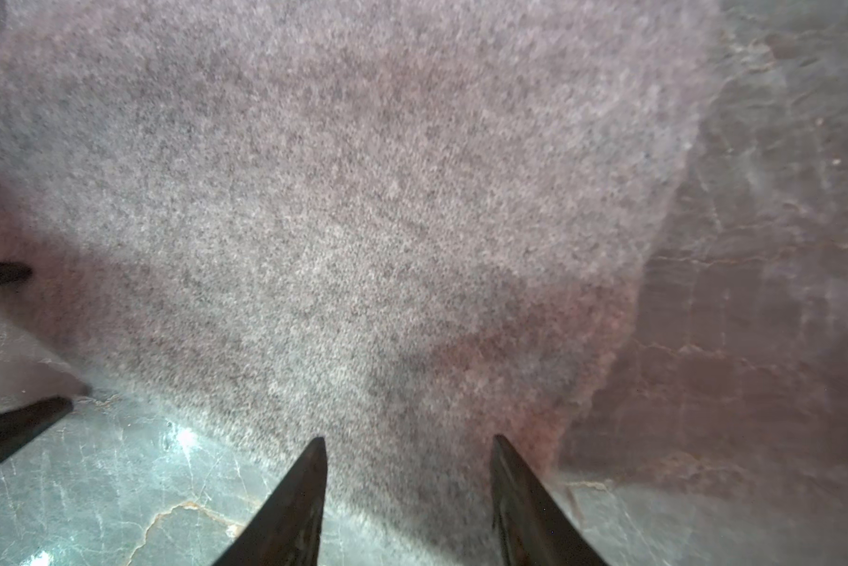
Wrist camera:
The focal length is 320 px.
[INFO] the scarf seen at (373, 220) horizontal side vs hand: left
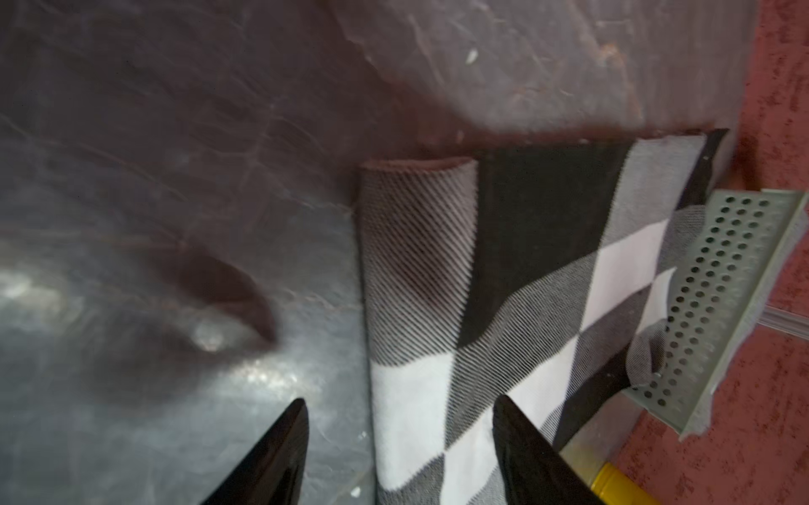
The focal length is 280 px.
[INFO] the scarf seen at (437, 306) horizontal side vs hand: right
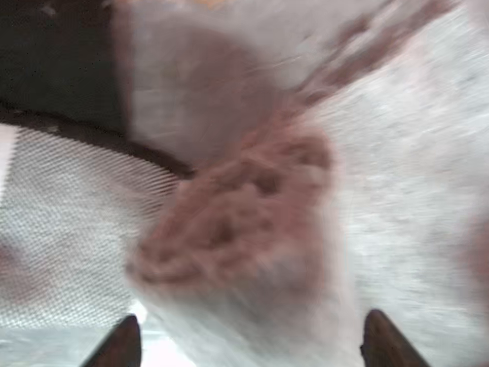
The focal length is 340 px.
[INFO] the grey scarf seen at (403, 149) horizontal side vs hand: right
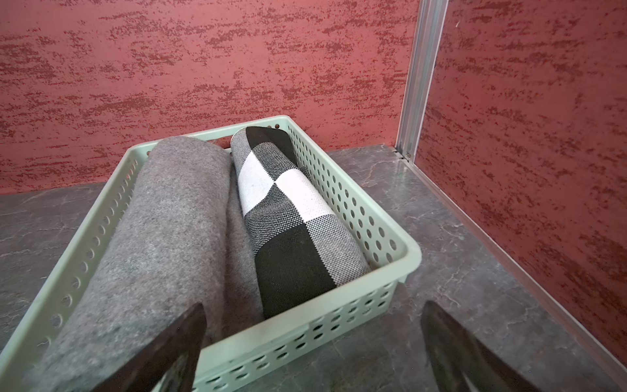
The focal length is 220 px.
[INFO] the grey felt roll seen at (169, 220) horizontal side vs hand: left
